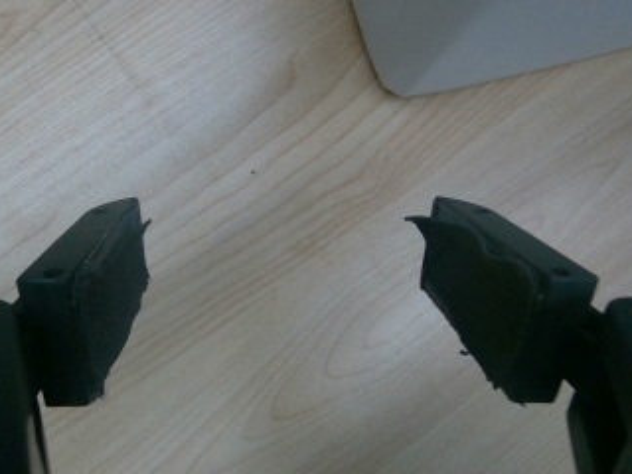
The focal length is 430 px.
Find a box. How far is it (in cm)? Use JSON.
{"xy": [471, 46], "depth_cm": 15.8}
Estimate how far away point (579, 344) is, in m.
0.071
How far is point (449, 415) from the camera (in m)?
0.196
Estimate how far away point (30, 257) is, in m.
0.195
